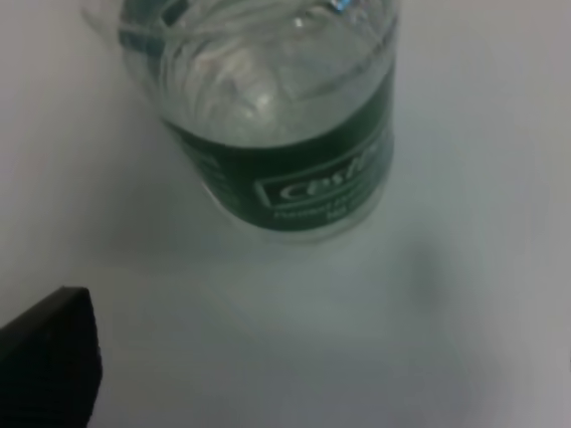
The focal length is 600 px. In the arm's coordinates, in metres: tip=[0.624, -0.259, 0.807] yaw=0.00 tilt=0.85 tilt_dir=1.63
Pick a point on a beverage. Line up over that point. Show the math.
Beverage: pixel (251, 65)
Spot straight below the gripper: (349, 390)
Error right in the image ≈ -0.029 m
Error up in the image ≈ 0.099 m
Image right, in the arm's axes = (cos(yaw), sin(yaw)) = (cos(0.00), sin(0.00)) = (1.000, 0.000)
Image up, in the arm's axes = (-sin(yaw), cos(yaw)) = (0.000, 1.000)
Move = error right * image right + error up * image up = -0.029 * (1.000, 0.000) + 0.099 * (0.000, 1.000) = (-0.029, 0.099) m
Target = tip + move = (0.624, -0.259) + (-0.029, 0.099) = (0.595, -0.160) m
Distance to move = sqrt((-0.029)^2 + 0.099^2) = 0.103 m
Lined up already (within 0.02 m)? 0.103 >= 0.02, so no
